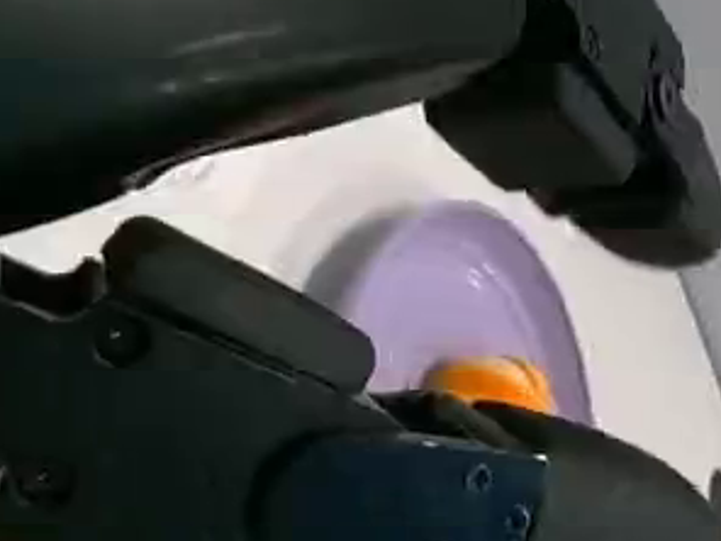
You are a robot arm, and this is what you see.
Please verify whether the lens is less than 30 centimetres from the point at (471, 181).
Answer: No.
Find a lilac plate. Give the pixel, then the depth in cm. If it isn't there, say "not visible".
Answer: (456, 281), 36.6 centimetres
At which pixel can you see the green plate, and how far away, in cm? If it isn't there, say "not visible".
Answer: not visible
